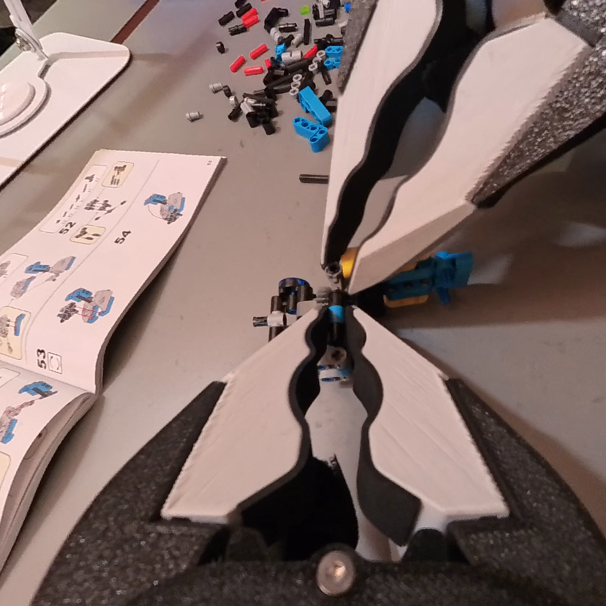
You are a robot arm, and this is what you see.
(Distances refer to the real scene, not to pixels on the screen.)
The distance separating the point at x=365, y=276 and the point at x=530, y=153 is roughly 0.068 metres.
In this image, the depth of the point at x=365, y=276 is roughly 0.143 metres.
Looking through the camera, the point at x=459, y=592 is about 0.043 metres away.
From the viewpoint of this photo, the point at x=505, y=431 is 0.072 metres away.
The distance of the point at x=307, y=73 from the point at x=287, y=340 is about 0.263 metres.
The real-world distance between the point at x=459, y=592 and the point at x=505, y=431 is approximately 0.040 metres.
